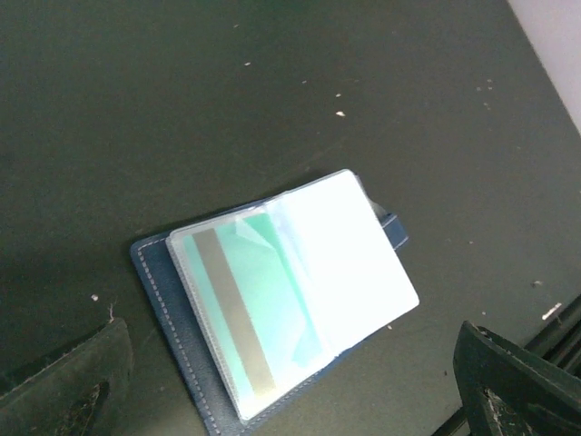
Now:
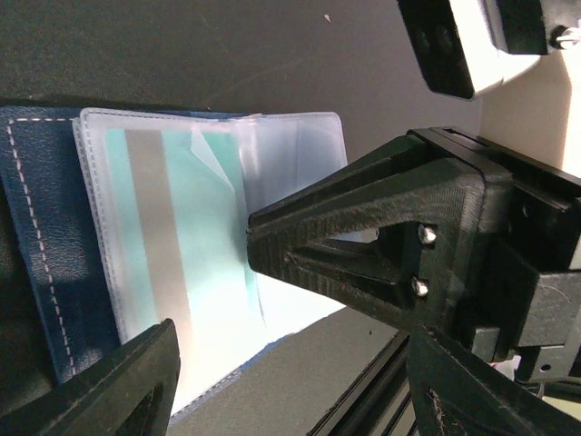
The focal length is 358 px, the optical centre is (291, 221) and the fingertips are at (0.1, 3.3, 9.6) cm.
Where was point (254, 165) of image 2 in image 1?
[287, 228]
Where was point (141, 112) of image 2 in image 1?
[201, 221]
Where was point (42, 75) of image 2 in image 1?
[142, 219]
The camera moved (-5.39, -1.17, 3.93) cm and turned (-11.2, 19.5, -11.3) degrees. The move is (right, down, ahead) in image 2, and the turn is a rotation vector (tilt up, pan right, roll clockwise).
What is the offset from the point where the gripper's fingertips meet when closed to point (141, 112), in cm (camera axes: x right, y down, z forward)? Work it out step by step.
Same point in image 1: (201, 221)
Lens distortion: small
With the camera's turn undone = (201, 221) rotated by (11.2, -19.5, 11.3) degrees = (59, 109)
Parallax in x = 59 - 141 = -82 px
Pixels from centre = 59 - 291 = -232 px
Depth = (focal length × move right - pixels from centre × move ahead) / parallax = (358 × (-5.39) - (-232) × 3.93) / (-82) = (-1929.62 - (-911.76)) / (-82) = -1017.86 / (-82) = 12.4 cm
Right of the camera = (x - centre x) × depth / focal length = (141 - 291) × 12.4 / 358 = -5.2 cm
Down from the camera = (y - centre y) × depth / focal length = (112 - 221) × 12.4 / 358 = -3.8 cm
From the fingertips = (right, down, depth) - fingertips = (-5.2, -3.8, 12.4) - (0.1, 3.3, 9.6) = (-5.3, -7.1, 2.8) cm
Would closing now pinch that exact spot? no
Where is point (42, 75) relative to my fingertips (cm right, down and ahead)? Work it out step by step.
Same point in image 1: (142, 219)
Lens distortion: small
With the camera's turn undone = (142, 219) rotated by (11.2, -19.5, 11.3) degrees = (-28, 86)
Parallax in x = -28 - 42 = -70 px
Pixels from centre = -28 - 291 = -319 px
Depth = (focal length × move right - pixels from centre × move ahead) / parallax = (358 × (-5.39) - (-319) × 3.93) / (-70) = (-1929.62 - (-1253.67)) / (-70) = -675.95 / (-70) = 9.7 cm
Right of the camera ≈ -6.9 cm
Down from the camera ≈ -4.0 cm
From the fingertips = (right, down, depth) - fingertips = (-6.9, -4.0, 9.7) - (0.1, 3.3, 9.6) = (-7.0, -7.3, 0.1) cm
Would closing now pinch that exact spot? no
